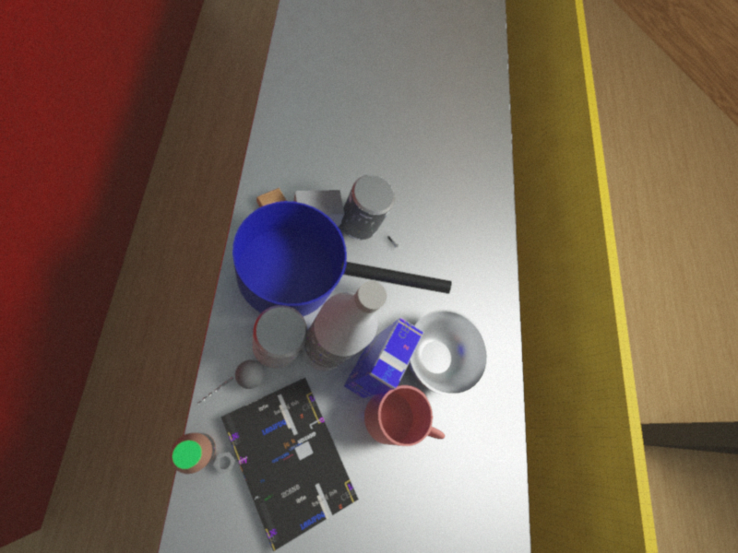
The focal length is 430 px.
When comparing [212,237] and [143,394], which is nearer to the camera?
[143,394]

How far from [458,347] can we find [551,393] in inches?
10.08

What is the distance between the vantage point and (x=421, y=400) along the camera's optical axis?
25.98 inches

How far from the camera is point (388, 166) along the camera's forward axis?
2.836 ft

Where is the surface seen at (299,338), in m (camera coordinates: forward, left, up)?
(0.595, 0.096, -0.086)

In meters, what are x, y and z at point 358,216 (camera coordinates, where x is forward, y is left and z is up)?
(0.713, 0.018, 0.100)

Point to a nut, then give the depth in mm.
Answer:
(219, 467), 604 mm

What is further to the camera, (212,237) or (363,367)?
(212,237)

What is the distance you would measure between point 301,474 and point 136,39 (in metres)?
1.152

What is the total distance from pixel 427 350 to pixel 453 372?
5.8 cm

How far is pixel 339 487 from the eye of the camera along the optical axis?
63.4 centimetres

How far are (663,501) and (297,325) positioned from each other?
1.622 m

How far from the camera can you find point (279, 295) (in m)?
0.717

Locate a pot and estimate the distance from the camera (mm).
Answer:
[303, 259], 748 mm

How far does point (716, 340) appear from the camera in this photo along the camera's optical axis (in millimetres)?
1821

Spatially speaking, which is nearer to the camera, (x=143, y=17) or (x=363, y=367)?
(x=363, y=367)

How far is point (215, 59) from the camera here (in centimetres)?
163.9

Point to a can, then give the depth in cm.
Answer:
[279,335], 58.9 cm

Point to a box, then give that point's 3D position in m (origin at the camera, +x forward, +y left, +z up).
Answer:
[385, 359], at (0.554, -0.021, -0.107)

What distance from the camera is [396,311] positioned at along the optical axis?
2.509 feet

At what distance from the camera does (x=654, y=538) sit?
622mm
